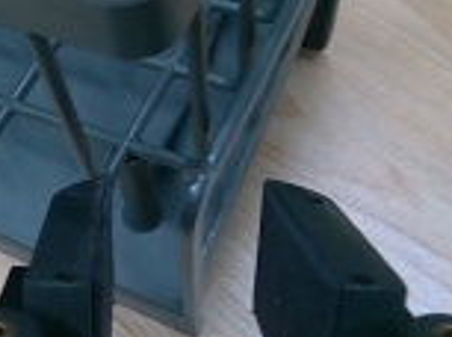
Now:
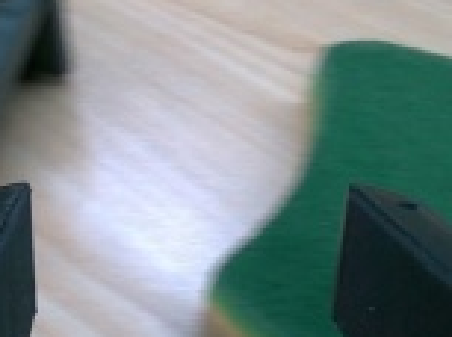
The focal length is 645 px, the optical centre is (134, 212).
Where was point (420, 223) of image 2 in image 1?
on the gripper
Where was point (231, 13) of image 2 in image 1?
[444, 233]
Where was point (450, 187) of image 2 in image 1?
out of view
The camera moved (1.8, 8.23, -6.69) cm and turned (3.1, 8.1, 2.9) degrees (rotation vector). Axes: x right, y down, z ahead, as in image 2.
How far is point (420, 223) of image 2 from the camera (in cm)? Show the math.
Same point in image 1: it moves with the camera, so can't triangulate
Estimated depth ~ 9.0 cm
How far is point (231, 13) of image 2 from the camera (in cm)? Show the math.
Same point in image 1: (444, 233)
Lens distortion: small
With the camera's turn undone = (444, 233) rotated by (-3.1, -8.1, -2.9) degrees = (340, 253)
Shift in y = 253 - 13 = 240 px
Pixels from centre = 253 - 212 = 41 px
Depth = (focal length * move down - pixels from centre * move ahead) / shift = (645 * 8.23 - 41 * (-6.69)) / 240 = (5308.35 - (-274.29)) / 240 = 5582.64 / 240 = 23.3 cm
